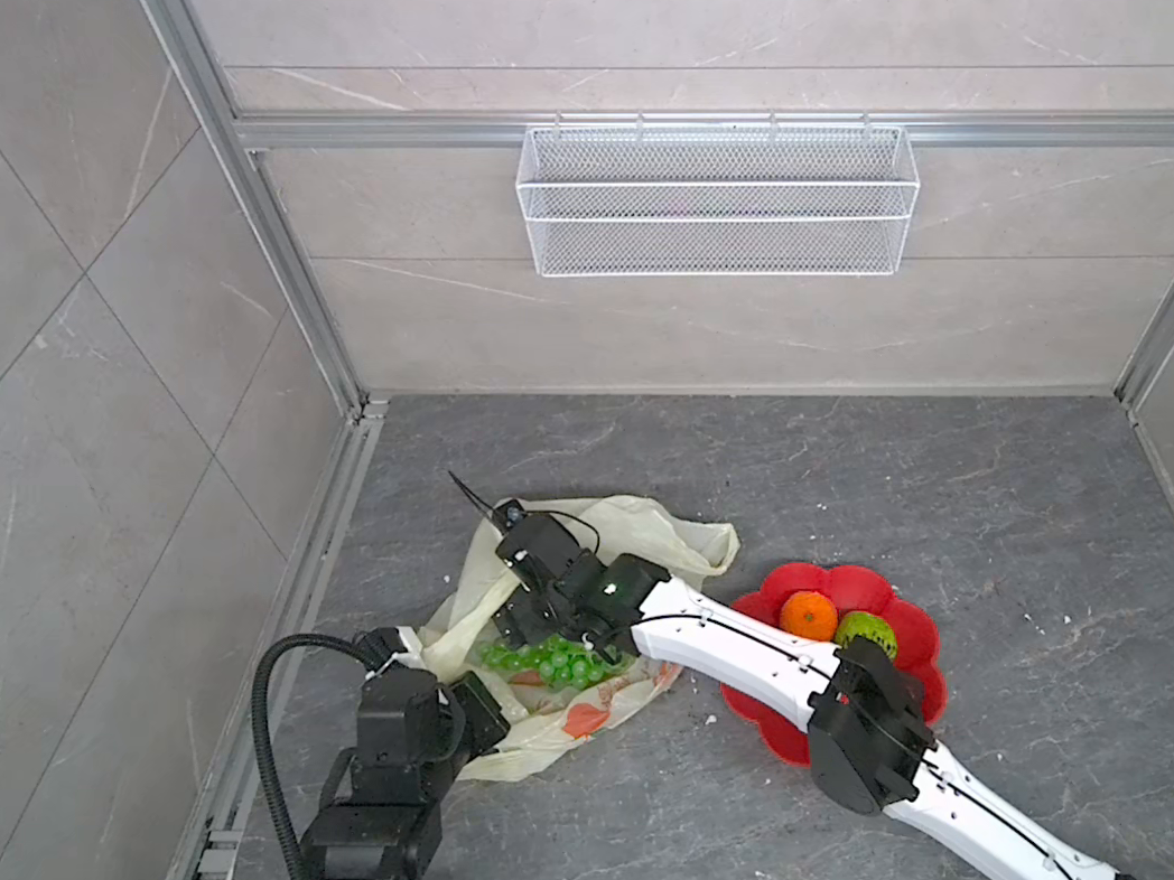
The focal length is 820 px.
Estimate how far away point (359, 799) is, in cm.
61.4
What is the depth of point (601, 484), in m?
1.127
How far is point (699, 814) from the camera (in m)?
0.850
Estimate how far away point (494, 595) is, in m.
0.838
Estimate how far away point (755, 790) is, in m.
0.864
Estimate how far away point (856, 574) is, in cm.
100.2
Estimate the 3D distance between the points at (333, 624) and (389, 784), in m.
0.437
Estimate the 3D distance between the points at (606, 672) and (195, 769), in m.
0.468
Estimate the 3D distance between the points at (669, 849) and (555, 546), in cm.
33.7
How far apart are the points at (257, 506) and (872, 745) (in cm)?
80.4
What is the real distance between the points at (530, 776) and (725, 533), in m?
0.338
